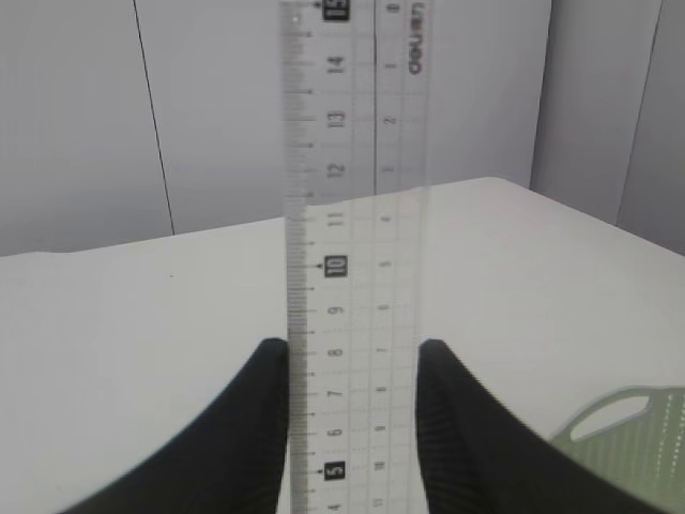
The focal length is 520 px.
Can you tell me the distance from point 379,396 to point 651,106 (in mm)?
1033

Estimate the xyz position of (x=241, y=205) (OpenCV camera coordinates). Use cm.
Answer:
(-18.0, -6.2, 93.4)

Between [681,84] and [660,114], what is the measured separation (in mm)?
60

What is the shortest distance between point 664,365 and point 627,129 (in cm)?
63.4

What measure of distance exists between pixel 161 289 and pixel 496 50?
75.8 cm

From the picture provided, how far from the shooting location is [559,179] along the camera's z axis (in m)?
1.156

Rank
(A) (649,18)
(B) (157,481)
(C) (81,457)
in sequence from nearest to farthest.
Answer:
1. (B) (157,481)
2. (C) (81,457)
3. (A) (649,18)

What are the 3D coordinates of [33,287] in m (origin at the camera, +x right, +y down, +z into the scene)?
(-0.395, 0.061, 0.679)

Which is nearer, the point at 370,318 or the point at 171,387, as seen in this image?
the point at 370,318

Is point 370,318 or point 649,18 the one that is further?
point 649,18

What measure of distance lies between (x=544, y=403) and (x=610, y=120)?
0.752m

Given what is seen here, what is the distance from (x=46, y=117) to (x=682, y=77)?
3.315ft

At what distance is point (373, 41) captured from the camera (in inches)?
3.90

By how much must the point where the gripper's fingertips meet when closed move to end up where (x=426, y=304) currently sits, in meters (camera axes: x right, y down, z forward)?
(0.096, 0.045, 0.502)

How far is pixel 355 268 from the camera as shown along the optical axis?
0.106 m

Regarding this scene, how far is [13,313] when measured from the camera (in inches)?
24.51

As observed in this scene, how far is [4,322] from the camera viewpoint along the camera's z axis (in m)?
0.604

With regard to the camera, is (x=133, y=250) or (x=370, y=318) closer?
(x=370, y=318)

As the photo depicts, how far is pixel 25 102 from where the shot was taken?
2.469ft

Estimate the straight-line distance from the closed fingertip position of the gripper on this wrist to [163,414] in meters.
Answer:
0.396

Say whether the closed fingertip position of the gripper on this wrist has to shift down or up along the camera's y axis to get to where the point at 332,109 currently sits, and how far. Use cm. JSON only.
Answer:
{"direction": "up", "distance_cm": 5.6}

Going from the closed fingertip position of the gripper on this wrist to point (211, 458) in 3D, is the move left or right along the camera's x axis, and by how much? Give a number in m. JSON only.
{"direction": "left", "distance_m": 0.021}

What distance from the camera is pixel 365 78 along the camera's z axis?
0.328ft

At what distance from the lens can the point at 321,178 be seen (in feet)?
0.334

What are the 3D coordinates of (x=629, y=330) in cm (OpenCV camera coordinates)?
(30.5, 9.6, 56.6)

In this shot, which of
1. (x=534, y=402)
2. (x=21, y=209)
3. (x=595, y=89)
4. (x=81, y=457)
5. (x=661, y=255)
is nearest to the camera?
(x=81, y=457)

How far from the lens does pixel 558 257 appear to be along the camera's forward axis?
730 mm
